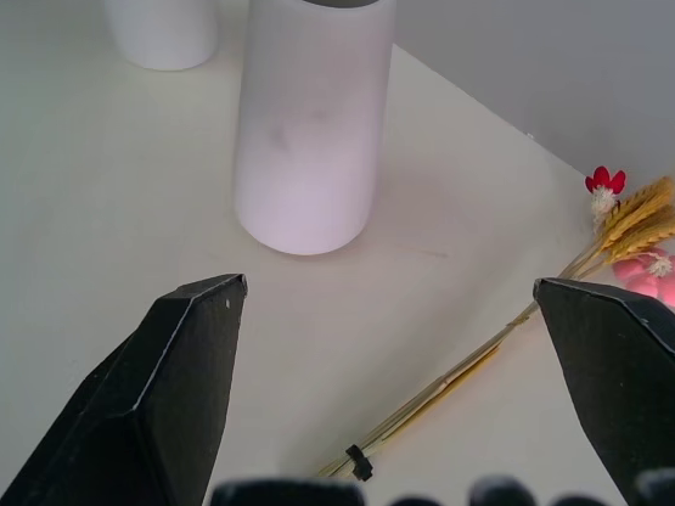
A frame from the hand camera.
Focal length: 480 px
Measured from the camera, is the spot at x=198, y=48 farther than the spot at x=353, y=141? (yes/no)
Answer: yes
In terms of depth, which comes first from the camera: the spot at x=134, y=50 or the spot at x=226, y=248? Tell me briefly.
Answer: The spot at x=226, y=248 sits closer.
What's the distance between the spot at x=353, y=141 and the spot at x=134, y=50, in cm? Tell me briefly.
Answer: Best guess: 20.6 centimetres.
